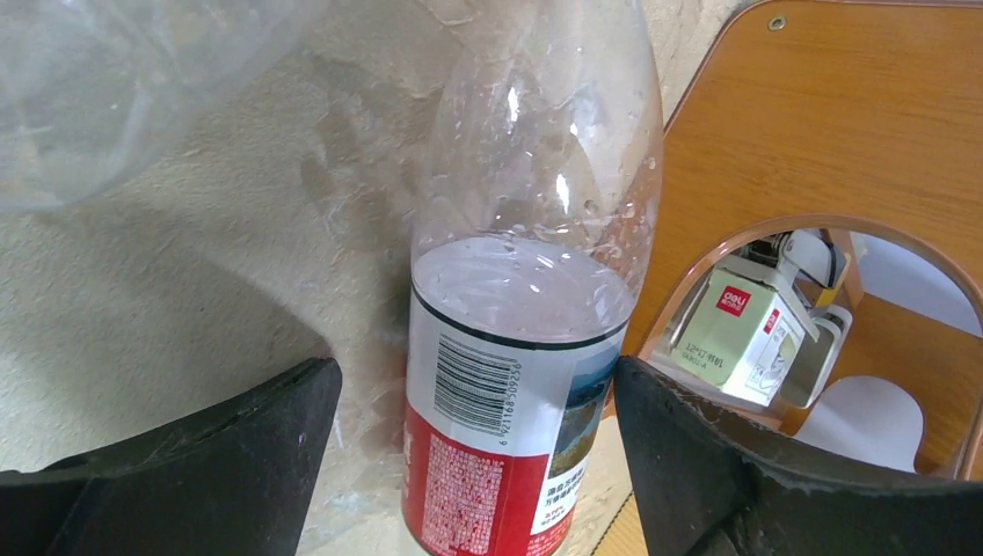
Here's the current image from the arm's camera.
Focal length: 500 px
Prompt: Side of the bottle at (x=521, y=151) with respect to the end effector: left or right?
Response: Right

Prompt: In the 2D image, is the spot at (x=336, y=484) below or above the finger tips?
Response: Below

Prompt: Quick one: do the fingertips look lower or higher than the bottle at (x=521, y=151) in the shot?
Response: Lower

